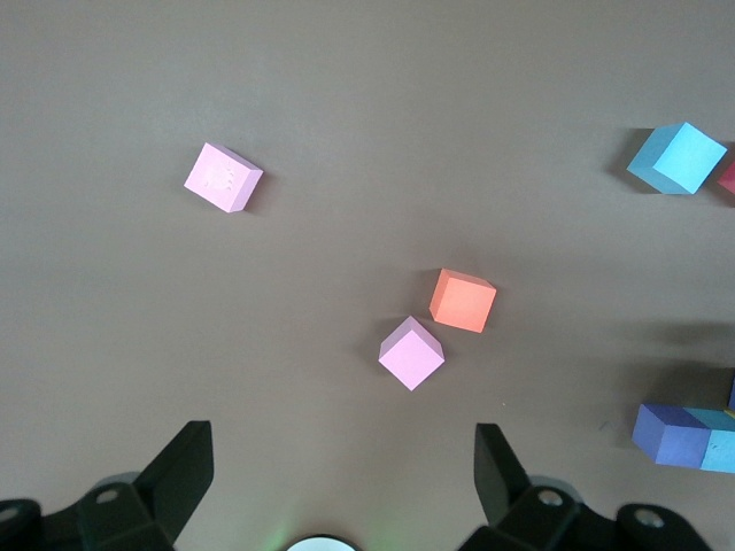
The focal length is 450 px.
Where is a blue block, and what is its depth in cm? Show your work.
Pixel: (674, 161)
Edges: (647, 139), (704, 178)
Span in the image = sqrt((704 - 647)^2 + (178 - 139)^2) = 69 px
Actual span: about 8.0 cm
Distance = focal length * actual span / span in the image = 450 * 8.0 / 69 = 52.2 cm
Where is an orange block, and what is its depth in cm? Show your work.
Pixel: (463, 297)
Edges: (434, 292), (490, 309)
Span in the image = sqrt((490 - 434)^2 + (309 - 292)^2) = 59 px
Actual span: about 7.4 cm
Distance = focal length * actual span / span in the image = 450 * 7.4 / 59 = 56.4 cm
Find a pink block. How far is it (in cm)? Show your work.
Pixel: (225, 178)
Edges: (210, 201), (236, 154)
Span in the image = sqrt((236 - 210)^2 + (201 - 154)^2) = 54 px
Actual span: about 6.5 cm
Distance = focal length * actual span / span in the image = 450 * 6.5 / 54 = 54.2 cm
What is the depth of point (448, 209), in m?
0.591
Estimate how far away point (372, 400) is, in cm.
65.2
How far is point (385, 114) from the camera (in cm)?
56.8
